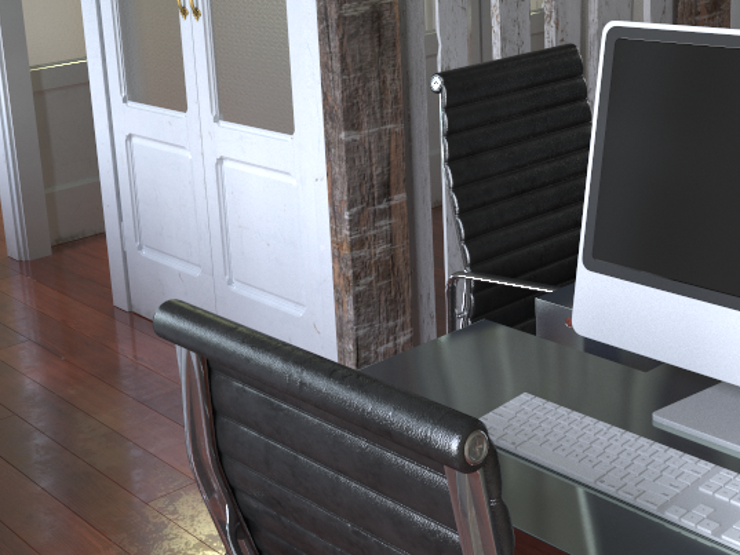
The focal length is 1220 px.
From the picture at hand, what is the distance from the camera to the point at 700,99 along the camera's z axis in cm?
149

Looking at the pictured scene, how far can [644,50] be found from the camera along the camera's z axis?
5.05ft

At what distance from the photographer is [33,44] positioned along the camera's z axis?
4595 millimetres

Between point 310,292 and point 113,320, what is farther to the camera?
point 113,320

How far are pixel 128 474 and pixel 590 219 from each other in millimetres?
1759

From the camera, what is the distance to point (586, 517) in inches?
54.0

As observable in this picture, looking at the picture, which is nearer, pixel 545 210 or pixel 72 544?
pixel 545 210

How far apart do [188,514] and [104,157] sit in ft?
4.98

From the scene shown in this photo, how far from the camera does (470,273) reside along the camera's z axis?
2.33 m

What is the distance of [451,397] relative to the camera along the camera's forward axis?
5.47 feet

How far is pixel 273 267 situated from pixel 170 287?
572mm

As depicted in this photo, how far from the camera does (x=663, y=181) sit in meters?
1.54

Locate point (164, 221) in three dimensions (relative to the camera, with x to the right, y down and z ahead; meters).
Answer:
(-0.65, -0.18, 3.81)

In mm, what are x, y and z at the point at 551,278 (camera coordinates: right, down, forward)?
(371, 1, 2539)

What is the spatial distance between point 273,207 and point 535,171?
102 centimetres

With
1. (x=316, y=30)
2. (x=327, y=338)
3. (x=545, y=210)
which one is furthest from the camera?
(x=327, y=338)

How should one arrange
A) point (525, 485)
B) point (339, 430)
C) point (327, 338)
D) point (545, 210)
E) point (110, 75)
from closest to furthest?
point (339, 430) → point (525, 485) → point (545, 210) → point (327, 338) → point (110, 75)

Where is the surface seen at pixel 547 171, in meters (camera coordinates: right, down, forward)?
(0.37, -0.22, 2.55)

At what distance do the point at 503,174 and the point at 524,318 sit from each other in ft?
0.97

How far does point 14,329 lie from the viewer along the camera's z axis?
3.99m

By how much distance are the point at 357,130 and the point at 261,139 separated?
2.39 ft

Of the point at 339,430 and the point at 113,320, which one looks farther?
the point at 113,320

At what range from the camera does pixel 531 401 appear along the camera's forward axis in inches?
63.3
